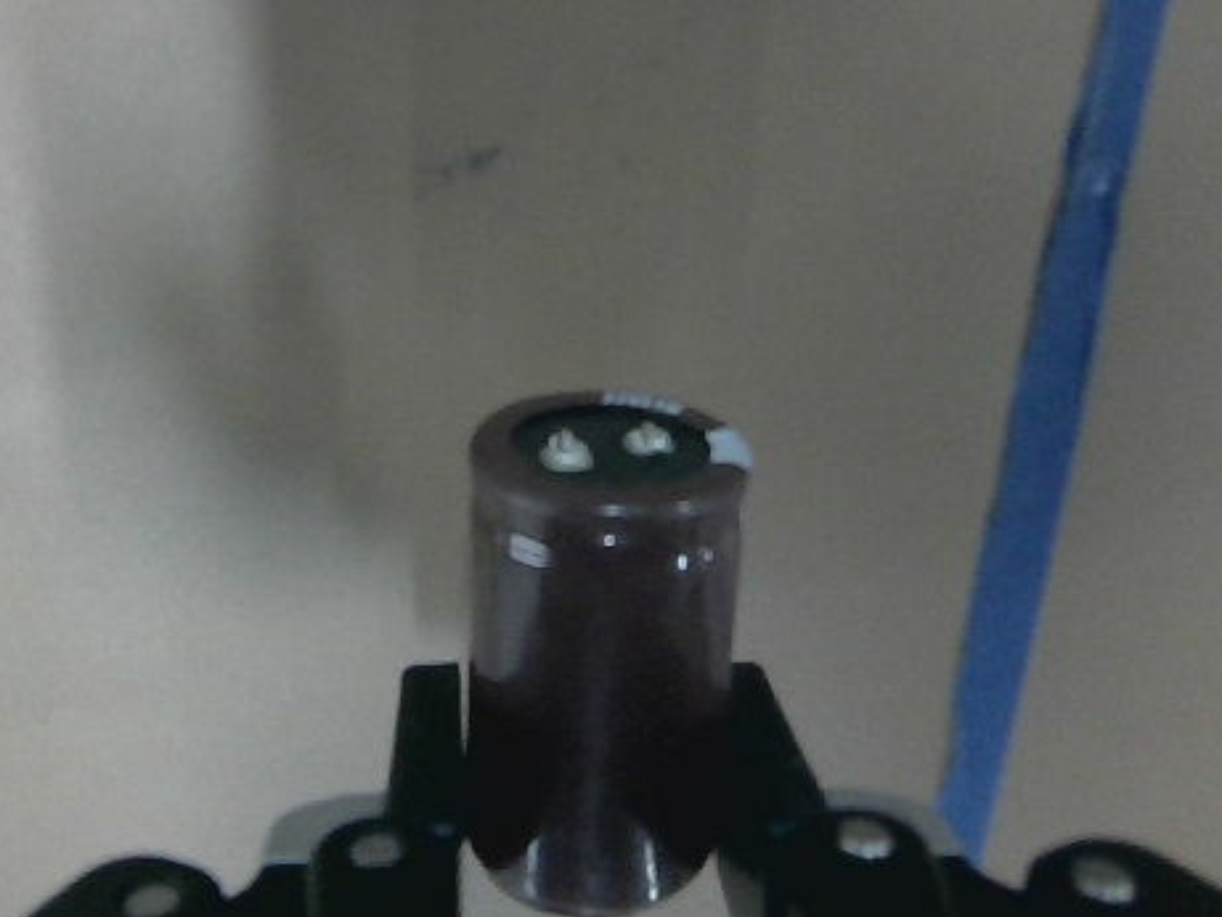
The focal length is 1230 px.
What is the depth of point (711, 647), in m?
0.136
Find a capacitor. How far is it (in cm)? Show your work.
Pixel: (603, 494)
Edges: (473, 654), (730, 654)
Span in pixels = 730 - 473 = 257 px
Real span: about 2.9 cm
Distance from the camera = focal length * real span / span in pixels = 1230 * 2.9 / 257 = 13.9 cm
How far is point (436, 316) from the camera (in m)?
0.170
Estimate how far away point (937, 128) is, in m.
0.164
